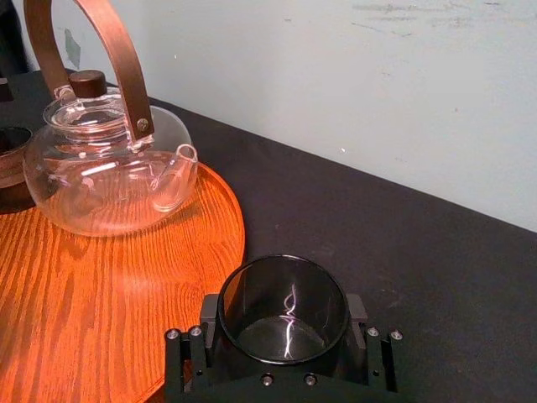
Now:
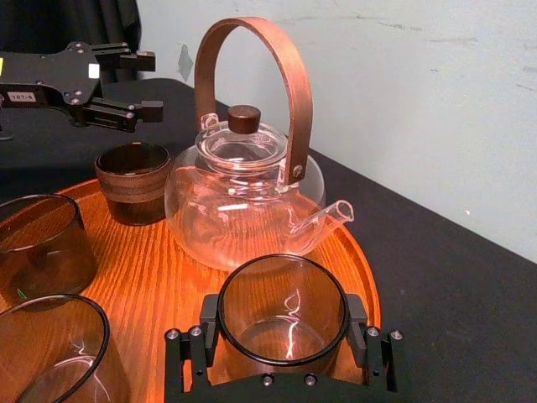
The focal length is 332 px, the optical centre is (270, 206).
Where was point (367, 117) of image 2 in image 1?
[245, 76]
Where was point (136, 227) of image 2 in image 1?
[11, 214]
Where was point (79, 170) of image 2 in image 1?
out of view
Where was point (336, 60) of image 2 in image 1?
[206, 22]
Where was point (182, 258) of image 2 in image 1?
[60, 234]
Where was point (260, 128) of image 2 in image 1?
[112, 91]
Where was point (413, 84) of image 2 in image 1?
[273, 36]
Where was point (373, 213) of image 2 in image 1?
[258, 164]
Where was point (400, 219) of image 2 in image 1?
[283, 166]
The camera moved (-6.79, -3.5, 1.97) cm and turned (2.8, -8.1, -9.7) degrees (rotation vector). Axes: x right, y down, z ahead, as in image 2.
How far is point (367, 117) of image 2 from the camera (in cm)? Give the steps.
Same point in image 1: (245, 76)
Lens distortion: small
With the camera's turn undone = (245, 76) rotated by (-2.8, 8.1, 9.7) degrees = (312, 95)
Shift in x = 312 - 367 = -55 px
Pixels from centre = 312 - 270 = 42 px
Depth = (focal length · move right - pixels from centre · move ahead) / shift = (332 · (-6.79) - 42 · 1.97) / (-55) = (-2254.28 - 82.74) / (-55) = -2337.02 / (-55) = 42.5 cm
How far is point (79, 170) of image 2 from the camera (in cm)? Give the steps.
Same point in image 1: out of view, so can't triangulate
Depth by eye ≈ 41.9 cm
